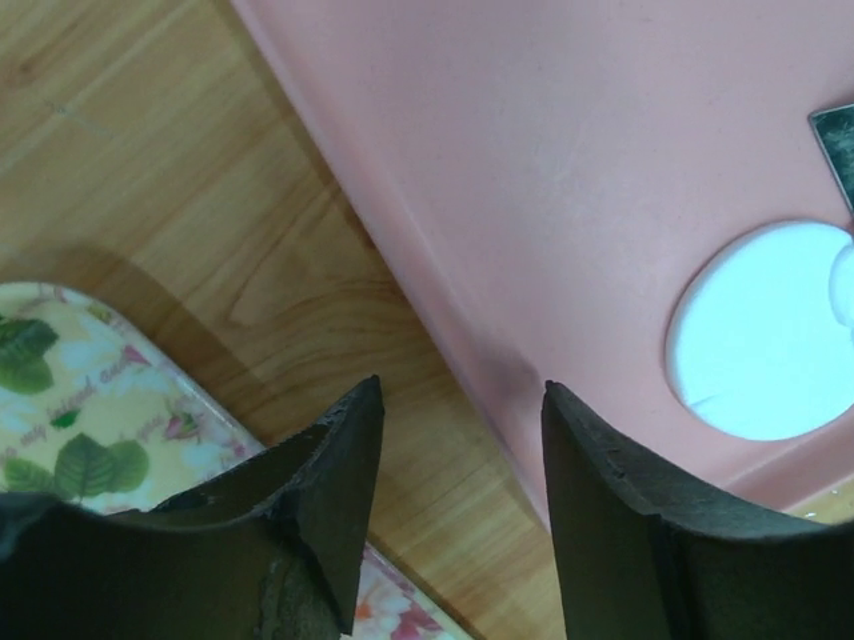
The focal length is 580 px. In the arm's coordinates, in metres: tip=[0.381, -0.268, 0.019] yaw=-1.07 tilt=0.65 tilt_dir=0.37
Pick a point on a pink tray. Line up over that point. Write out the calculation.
Pink tray: at (563, 139)
Spot straight below the gripper: (458, 384)
Gap right in the image ≈ 0.024 m
Gap up in the image ≈ 0.063 m
Image right, in the arm's axes = (cos(yaw), sin(yaw)) = (cos(-1.07), sin(-1.07)) = (0.480, -0.877)
Image up, in the arm's axes = (-sin(yaw), cos(yaw)) = (0.877, 0.480)
Move = gap right * image right + gap up * image up = 0.024 * (0.480, -0.877) + 0.063 * (0.877, 0.480) = (0.067, 0.009) m
Target = tip + move = (0.381, -0.268) + (0.067, 0.009) = (0.448, -0.259) m
Distance to move = sqrt(0.067^2 + 0.009^2) = 0.068 m
Already lined up (within 0.02 m)? 0.068 >= 0.02, so no
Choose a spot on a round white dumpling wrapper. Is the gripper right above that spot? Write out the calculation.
Round white dumpling wrapper: at (783, 319)
Spot straight below the gripper: (458, 384)
Gap right in the image ≈ 0.089 m
Gap up in the image ≈ 0.017 m
Image right, in the arm's axes = (cos(yaw), sin(yaw)) = (cos(-1.07), sin(-1.07)) = (0.480, -0.877)
Image up, in the arm's axes = (-sin(yaw), cos(yaw)) = (0.877, 0.480)
Move = gap right * image right + gap up * image up = 0.089 * (0.480, -0.877) + 0.017 * (0.877, 0.480) = (0.058, -0.070) m
Target = tip + move = (0.381, -0.268) + (0.058, -0.070) = (0.439, -0.338) m
Distance to move = sqrt(0.058^2 + (-0.070)^2) = 0.091 m
Lined up (within 0.02 m)? 0.091 >= 0.02, so no
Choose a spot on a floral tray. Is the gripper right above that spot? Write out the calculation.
Floral tray: at (46, 406)
Spot straight below the gripper: (458, 384)
Gap right in the image ≈ -0.103 m
Gap up in the image ≈ -0.002 m
Image right, in the arm's axes = (cos(yaw), sin(yaw)) = (cos(-1.07), sin(-1.07)) = (0.480, -0.877)
Image up, in the arm's axes = (-sin(yaw), cos(yaw)) = (0.877, 0.480)
Move = gap right * image right + gap up * image up = -0.103 * (0.480, -0.877) + (-0.002) * (0.877, 0.480) = (-0.051, 0.089) m
Target = tip + move = (0.381, -0.268) + (-0.051, 0.089) = (0.330, -0.179) m
Distance to move = sqrt((-0.051)^2 + 0.089^2) = 0.103 m
Lined up (within 0.02 m)? 0.103 >= 0.02, so no
